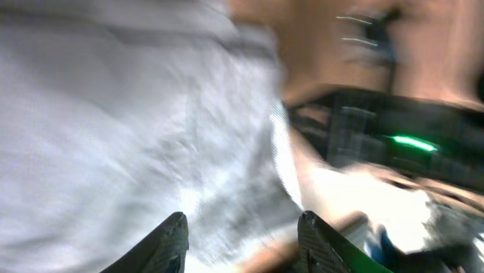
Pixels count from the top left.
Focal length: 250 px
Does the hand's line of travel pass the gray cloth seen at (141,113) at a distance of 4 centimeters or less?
no
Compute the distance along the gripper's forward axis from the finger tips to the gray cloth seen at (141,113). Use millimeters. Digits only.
149
